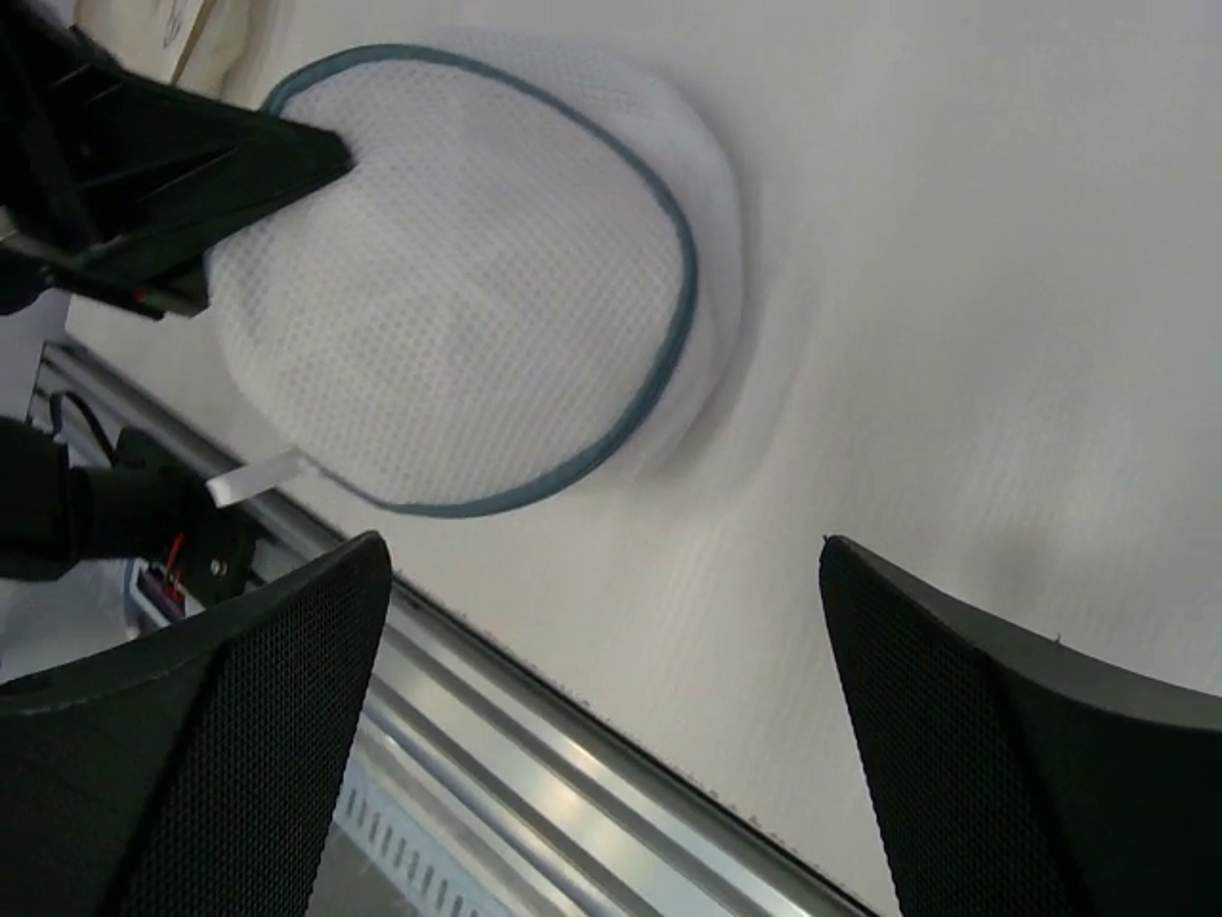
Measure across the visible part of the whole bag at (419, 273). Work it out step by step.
Real span ≈ 18.4 cm
Edge pixels: (209, 273), (743, 273)
Apparent span = 743 - 209 = 534 px
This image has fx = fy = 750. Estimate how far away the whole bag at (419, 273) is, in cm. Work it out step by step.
Depth = focal length × real span / apparent span = 750 × 18.4 / 534 = 25.8 cm
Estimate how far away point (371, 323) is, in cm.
24.1
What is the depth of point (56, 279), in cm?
23.0
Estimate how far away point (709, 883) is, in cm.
27.8
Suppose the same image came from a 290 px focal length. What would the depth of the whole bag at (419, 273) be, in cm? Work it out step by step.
Depth = focal length × real span / apparent span = 290 × 18.4 / 534 = 10.0 cm
